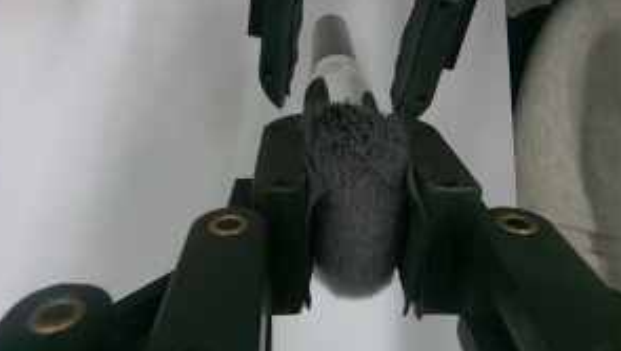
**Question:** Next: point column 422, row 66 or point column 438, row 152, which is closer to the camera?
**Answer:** Point column 438, row 152 is closer.

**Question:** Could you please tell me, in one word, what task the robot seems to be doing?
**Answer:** Grasping

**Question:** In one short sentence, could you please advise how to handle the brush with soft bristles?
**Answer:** Please hold it gently, ideally by its handle, so the soft bristles aren't crushed.

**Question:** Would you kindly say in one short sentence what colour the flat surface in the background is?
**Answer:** The flat surface is white.

